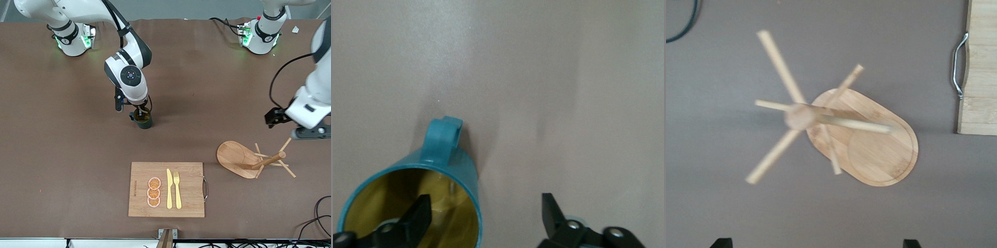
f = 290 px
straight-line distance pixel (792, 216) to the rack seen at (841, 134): 192 mm
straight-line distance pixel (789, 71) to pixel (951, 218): 413 mm
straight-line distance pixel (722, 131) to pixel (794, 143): 143 mm
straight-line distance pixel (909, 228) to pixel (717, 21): 534 mm
